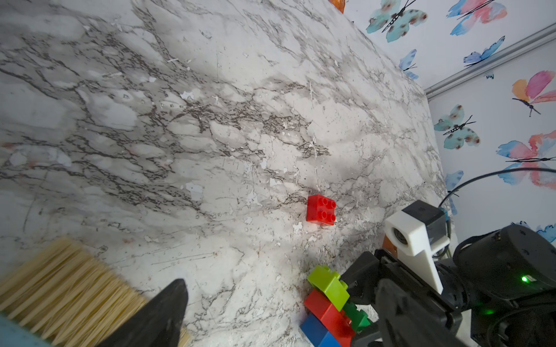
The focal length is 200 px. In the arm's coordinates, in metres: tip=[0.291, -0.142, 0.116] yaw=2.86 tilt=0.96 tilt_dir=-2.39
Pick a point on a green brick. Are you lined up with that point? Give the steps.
Green brick: pixel (357, 316)
Going straight down, the gripper lands at: (212, 267)
Gap right in the image ~ 0.149 m
Gap up in the image ~ -0.053 m
Image right, in the arm's axes = (cos(yaw), sin(yaw)) = (cos(2.86), sin(2.86)) = (-0.961, 0.278)
Image up, in the arm's axes = (-sin(yaw), cos(yaw)) = (-0.278, -0.961)
Move = gap right * image right + gap up * image up = 0.149 * (-0.961, 0.278) + (-0.053) * (-0.278, -0.961) = (-0.128, 0.092) m
Goal = tip + move = (0.291, -0.142) + (-0.128, 0.092) = (0.163, -0.050) m
Distance to move = sqrt((-0.128)**2 + 0.092**2) = 0.158 m
Lined up (within 0.02 m)? 0.158 >= 0.02, so no
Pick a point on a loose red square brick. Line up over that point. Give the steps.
Loose red square brick: pixel (320, 209)
Going straight down, the gripper lands at: (212, 267)
Gap right in the image ~ 0.120 m
Gap up in the image ~ 0.057 m
Image right, in the arm's axes = (cos(yaw), sin(yaw)) = (cos(2.86), sin(2.86)) = (-0.961, 0.278)
Image up, in the arm's axes = (-sin(yaw), cos(yaw)) = (-0.278, -0.961)
Move = gap right * image right + gap up * image up = 0.120 * (-0.961, 0.278) + 0.057 * (-0.278, -0.961) = (-0.131, -0.021) m
Goal = tip + move = (0.291, -0.142) + (-0.131, -0.021) = (0.160, -0.163) m
Distance to move = sqrt((-0.131)**2 + (-0.021)**2) = 0.133 m
Already lined up (within 0.02 m)? 0.133 >= 0.02, so no
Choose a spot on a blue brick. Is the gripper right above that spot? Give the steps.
Blue brick: pixel (316, 331)
Going straight down, the gripper lands at: (212, 267)
Gap right in the image ~ 0.106 m
Gap up in the image ~ -0.062 m
Image right, in the arm's axes = (cos(yaw), sin(yaw)) = (cos(2.86), sin(2.86)) = (-0.961, 0.278)
Image up, in the arm's axes = (-sin(yaw), cos(yaw)) = (-0.278, -0.961)
Move = gap right * image right + gap up * image up = 0.106 * (-0.961, 0.278) + (-0.062) * (-0.278, -0.961) = (-0.085, 0.089) m
Goal = tip + move = (0.291, -0.142) + (-0.085, 0.089) = (0.206, -0.053) m
Distance to move = sqrt((-0.085)**2 + 0.089**2) = 0.123 m
Lined up (within 0.02 m)? 0.123 >= 0.02, so no
